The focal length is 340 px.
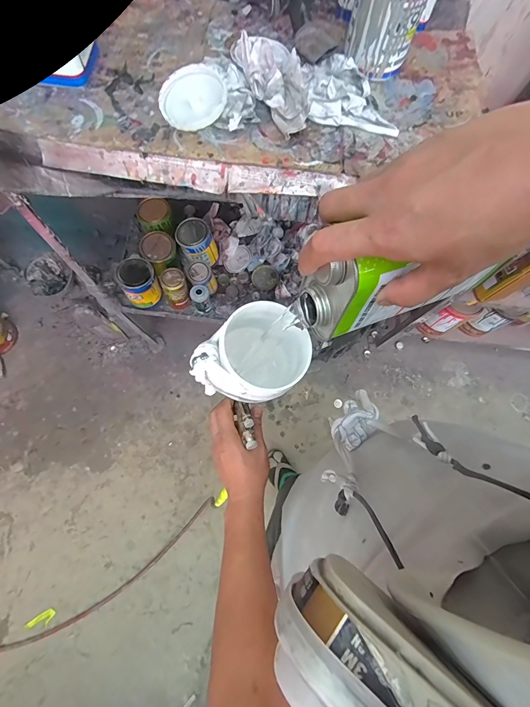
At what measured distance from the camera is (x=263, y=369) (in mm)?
443

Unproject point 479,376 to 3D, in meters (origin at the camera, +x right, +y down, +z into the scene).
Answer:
(0.971, 0.104, 1.520)

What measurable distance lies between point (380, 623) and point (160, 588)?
138.5 cm

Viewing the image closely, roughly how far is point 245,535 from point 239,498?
4.5cm

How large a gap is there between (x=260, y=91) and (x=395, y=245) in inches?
18.70

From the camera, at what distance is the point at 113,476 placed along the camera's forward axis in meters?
1.318

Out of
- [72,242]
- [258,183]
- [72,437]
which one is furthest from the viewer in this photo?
[72,242]

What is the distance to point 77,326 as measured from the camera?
1.464 metres

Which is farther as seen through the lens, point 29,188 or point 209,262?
point 209,262

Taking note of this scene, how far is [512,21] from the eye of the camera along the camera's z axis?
2.249 feet

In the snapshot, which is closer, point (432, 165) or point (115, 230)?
point (432, 165)

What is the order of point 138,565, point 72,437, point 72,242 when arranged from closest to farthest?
point 138,565 → point 72,437 → point 72,242

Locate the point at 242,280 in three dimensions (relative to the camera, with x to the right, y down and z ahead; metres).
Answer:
(-0.074, -0.240, 1.109)

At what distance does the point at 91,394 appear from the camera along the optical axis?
1402 millimetres

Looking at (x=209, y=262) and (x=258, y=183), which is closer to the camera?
(x=258, y=183)

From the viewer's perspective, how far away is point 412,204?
0.184 m

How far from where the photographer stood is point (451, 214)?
17.6 centimetres

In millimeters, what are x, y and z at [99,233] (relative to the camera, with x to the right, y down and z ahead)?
(-796, -575, 1612)

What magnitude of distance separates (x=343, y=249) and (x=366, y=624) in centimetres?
18.5

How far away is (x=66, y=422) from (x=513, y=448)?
72.86 inches

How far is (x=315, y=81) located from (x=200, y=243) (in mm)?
557

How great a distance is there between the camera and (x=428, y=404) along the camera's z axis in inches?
56.64

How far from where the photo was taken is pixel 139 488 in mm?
1308
